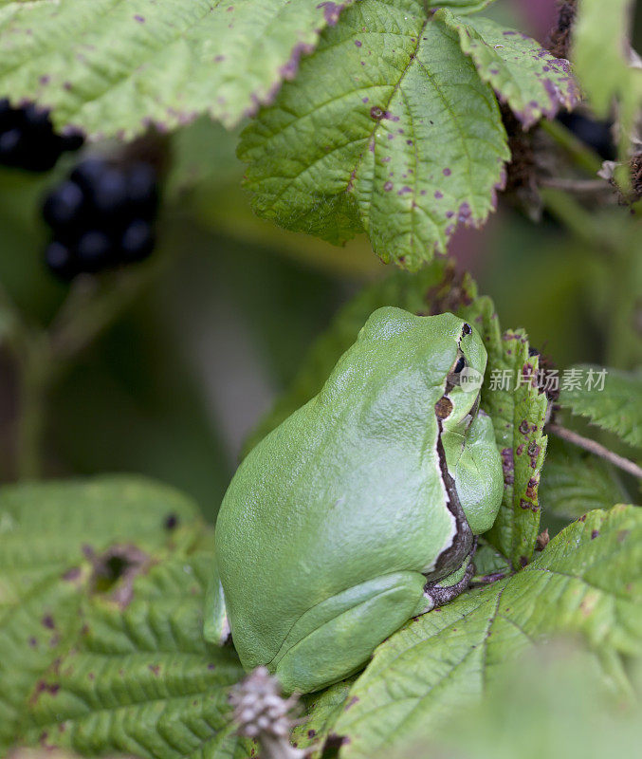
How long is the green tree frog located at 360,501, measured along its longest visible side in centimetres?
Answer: 3.8 cm.
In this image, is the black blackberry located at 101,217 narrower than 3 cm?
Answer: Yep.
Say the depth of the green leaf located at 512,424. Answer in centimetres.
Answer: 11.9 cm.
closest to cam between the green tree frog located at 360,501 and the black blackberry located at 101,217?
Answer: The green tree frog.
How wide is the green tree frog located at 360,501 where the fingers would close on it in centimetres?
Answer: 2.4 cm.
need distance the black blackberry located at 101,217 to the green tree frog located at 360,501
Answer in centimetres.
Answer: 6.9 cm.
